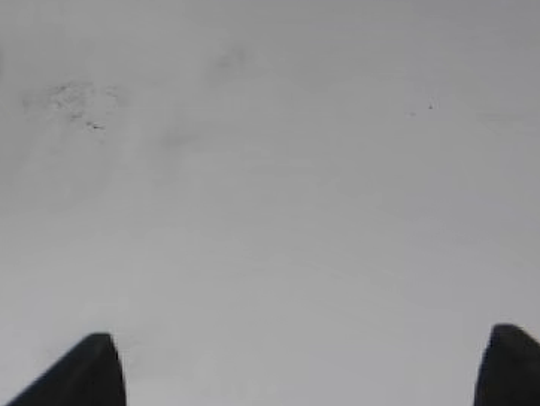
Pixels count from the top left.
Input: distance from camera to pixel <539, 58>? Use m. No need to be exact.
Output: 0.50 metres
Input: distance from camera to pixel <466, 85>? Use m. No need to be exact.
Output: 0.48 metres
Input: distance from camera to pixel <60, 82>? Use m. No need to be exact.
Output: 0.50 metres
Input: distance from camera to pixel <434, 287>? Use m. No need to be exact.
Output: 0.38 metres
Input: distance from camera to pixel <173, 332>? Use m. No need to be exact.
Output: 0.36 metres
